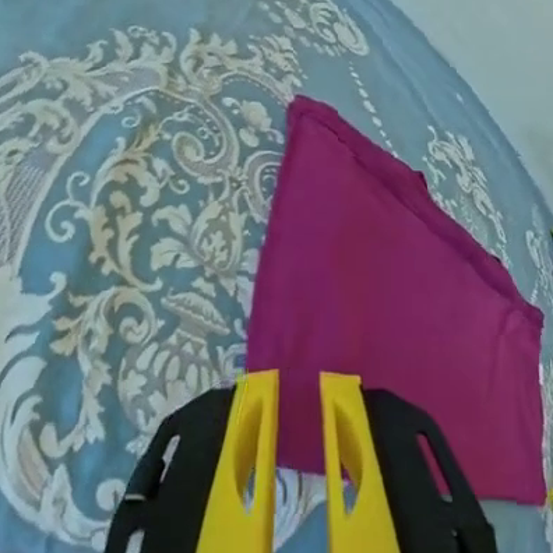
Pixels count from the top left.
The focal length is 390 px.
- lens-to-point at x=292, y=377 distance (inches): 9.7
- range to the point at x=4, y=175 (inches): 7.4
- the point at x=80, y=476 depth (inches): 5.9
